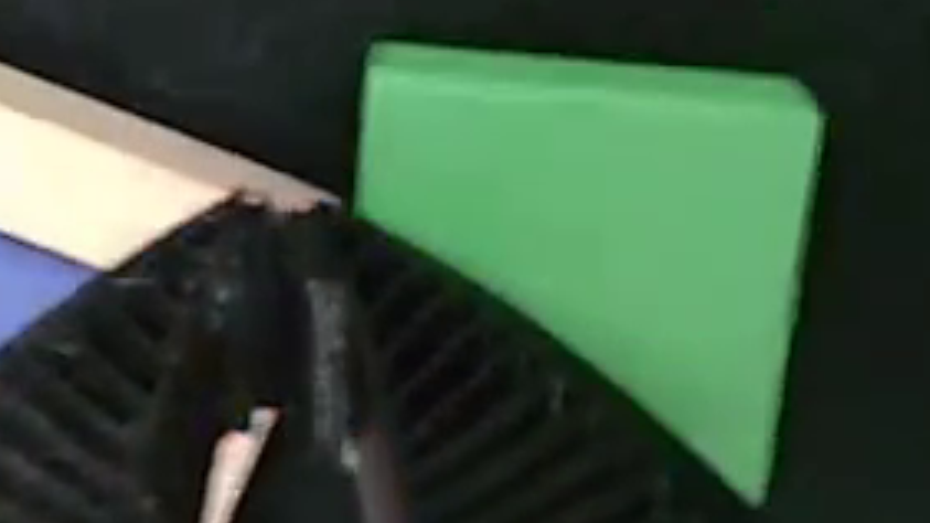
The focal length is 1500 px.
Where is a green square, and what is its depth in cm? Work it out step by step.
Location: (627, 200)
Opposite edges: (396, 234), (796, 293)
Span in pixels = sqrt((796 - 396)^2 + (293 - 234)^2) = 404 px
Physical span: about 3.1 cm
Depth = focal length * physical span / span in pixels = 1500 * 3.1 / 404 = 11.5 cm
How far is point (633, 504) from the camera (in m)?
0.094
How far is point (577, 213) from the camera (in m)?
0.117
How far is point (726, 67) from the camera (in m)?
0.127
